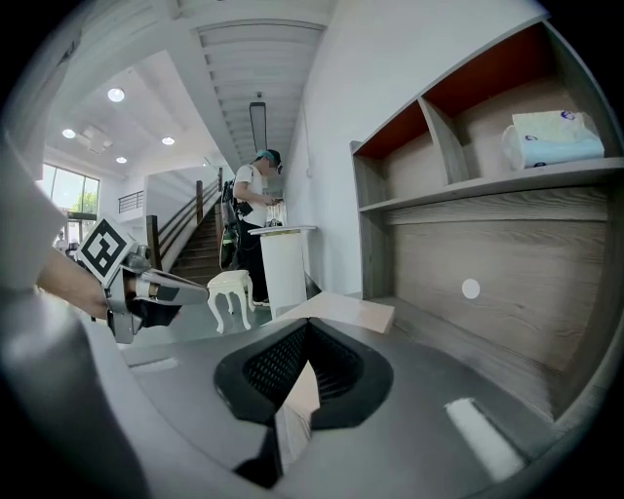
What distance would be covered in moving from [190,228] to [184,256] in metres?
1.012

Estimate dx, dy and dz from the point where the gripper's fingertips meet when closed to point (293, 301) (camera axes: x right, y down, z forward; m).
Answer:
(-0.109, 0.362, 0.919)

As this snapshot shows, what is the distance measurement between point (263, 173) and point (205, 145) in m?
4.577

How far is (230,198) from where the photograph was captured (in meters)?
1.243

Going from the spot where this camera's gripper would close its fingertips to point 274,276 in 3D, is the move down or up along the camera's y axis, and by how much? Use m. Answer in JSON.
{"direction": "down", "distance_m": 0.171}

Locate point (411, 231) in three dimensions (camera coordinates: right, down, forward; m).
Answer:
(0.329, -0.043, 0.420)

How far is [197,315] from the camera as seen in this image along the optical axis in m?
1.257

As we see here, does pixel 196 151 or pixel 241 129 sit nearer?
pixel 241 129

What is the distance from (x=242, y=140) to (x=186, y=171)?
7.611ft

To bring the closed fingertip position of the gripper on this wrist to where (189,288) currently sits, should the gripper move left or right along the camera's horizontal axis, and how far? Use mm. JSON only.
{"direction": "left", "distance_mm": 152}

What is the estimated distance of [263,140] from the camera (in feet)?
6.502

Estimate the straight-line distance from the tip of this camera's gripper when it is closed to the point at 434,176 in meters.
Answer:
0.472

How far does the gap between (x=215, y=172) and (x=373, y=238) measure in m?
7.144

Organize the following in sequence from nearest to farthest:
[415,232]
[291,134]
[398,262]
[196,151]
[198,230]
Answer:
1. [415,232]
2. [398,262]
3. [291,134]
4. [198,230]
5. [196,151]

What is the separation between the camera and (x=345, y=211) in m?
0.862

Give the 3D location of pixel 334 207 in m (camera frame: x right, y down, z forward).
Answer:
(0.175, -0.264, 1.009)

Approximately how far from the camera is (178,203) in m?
2.798

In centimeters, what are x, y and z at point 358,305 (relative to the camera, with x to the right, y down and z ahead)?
(13.8, 17.5, 39.3)

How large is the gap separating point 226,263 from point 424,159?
1.650m

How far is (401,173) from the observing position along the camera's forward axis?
0.426 metres

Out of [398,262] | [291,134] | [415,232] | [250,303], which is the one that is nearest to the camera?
[415,232]

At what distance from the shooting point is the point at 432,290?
354mm

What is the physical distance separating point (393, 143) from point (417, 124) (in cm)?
11.5

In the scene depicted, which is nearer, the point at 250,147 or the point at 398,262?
the point at 398,262

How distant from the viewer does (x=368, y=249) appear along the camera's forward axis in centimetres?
50.3

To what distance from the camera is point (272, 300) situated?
1.054m
